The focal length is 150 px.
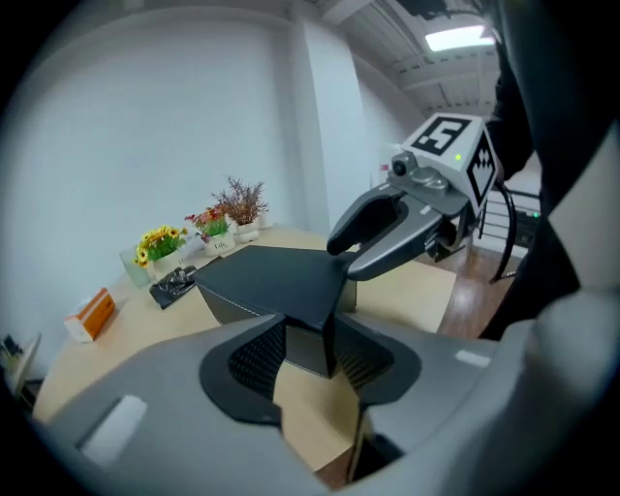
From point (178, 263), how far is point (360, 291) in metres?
0.56

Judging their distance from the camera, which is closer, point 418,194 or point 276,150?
point 418,194

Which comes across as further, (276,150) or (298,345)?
(276,150)

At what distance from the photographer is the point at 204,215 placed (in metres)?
0.47

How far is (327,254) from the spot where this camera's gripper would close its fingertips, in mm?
87

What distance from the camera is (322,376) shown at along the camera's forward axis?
13.2cm

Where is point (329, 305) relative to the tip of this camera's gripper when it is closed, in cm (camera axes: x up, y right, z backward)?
(0.7, 0.7, 0.3)

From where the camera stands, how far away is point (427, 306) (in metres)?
0.19

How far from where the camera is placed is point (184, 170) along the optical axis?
0.63 m

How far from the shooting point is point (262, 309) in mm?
110

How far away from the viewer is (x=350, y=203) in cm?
106.8

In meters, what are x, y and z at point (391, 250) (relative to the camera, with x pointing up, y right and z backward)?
(-0.003, 0.061, -0.102)

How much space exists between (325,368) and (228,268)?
0.15 m

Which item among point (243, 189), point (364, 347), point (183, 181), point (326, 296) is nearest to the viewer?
point (364, 347)

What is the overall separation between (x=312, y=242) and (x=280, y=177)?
69.7cm

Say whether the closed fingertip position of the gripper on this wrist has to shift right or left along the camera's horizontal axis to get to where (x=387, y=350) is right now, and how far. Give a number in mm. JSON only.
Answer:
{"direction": "right", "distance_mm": 24}

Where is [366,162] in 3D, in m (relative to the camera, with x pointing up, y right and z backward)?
(0.690, 0.462, -1.065)

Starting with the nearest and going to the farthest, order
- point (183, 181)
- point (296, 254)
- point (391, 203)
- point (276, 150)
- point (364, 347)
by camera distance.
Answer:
point (364, 347) → point (391, 203) → point (296, 254) → point (183, 181) → point (276, 150)

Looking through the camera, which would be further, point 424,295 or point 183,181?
point 183,181

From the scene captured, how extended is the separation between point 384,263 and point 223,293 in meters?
0.16

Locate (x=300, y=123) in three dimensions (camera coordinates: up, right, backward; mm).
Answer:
(902, -72, -888)

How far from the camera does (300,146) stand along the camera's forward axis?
0.97 meters

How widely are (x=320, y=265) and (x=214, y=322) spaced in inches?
8.74

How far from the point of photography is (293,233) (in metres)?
0.67

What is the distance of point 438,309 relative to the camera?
0.18 metres

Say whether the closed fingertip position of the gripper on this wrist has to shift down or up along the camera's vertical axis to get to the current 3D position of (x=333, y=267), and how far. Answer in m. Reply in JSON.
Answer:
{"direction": "up", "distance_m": 0.030}

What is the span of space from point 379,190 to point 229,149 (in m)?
0.97
